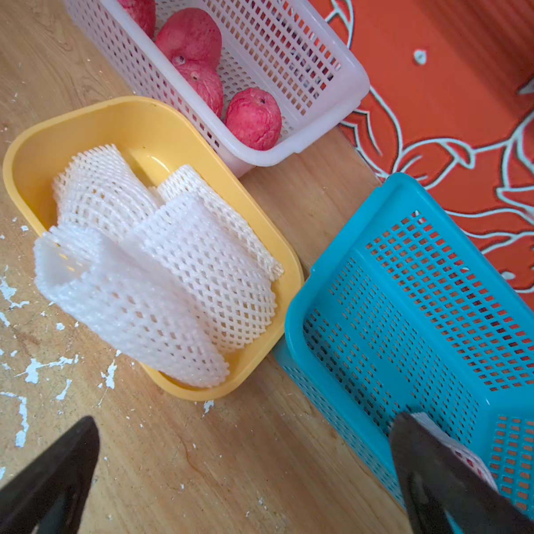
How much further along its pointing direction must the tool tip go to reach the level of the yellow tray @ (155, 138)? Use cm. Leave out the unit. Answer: 26.6
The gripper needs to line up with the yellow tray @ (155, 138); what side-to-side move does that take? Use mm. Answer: left 96
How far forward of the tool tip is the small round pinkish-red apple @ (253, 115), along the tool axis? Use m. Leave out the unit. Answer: 0.303
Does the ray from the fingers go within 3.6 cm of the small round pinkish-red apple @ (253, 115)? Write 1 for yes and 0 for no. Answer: 0
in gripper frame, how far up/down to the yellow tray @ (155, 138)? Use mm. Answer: up 55
